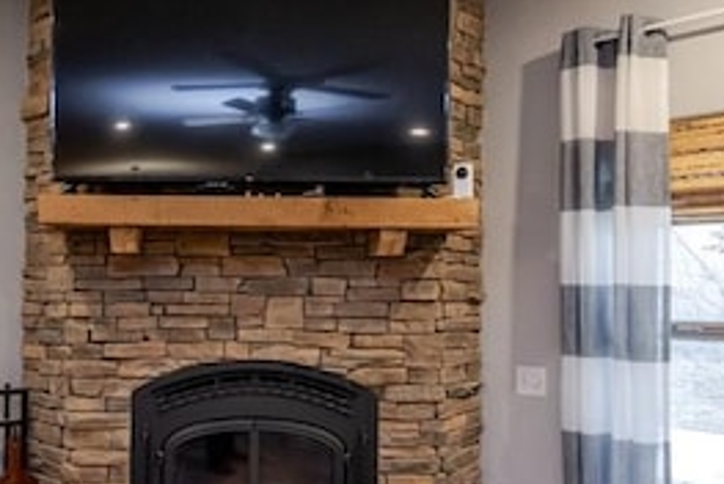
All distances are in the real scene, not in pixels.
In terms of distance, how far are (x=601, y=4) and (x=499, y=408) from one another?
1459mm

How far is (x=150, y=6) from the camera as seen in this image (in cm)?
228

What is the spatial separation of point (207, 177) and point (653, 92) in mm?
1400

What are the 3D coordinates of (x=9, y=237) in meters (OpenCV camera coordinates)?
(-1.33, -0.02, 2.50)

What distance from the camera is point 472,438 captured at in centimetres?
273

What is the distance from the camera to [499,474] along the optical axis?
2.75 meters

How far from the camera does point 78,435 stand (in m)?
2.32

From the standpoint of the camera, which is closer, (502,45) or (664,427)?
(664,427)

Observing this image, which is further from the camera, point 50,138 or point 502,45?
point 502,45

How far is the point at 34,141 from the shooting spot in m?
2.52

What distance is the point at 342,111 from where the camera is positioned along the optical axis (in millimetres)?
2379

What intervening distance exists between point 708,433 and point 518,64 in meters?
1.41

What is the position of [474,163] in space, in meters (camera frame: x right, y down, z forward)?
(0.39, -0.28, 2.79)

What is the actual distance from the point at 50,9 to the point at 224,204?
94cm

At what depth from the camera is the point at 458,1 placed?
2752mm

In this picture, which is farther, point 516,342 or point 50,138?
point 516,342

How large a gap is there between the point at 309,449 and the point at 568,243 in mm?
1115

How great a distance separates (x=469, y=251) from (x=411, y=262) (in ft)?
0.90

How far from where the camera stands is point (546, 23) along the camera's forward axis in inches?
109

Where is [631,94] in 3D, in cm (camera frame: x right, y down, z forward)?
(80, -45, 242)

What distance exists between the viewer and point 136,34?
227 cm
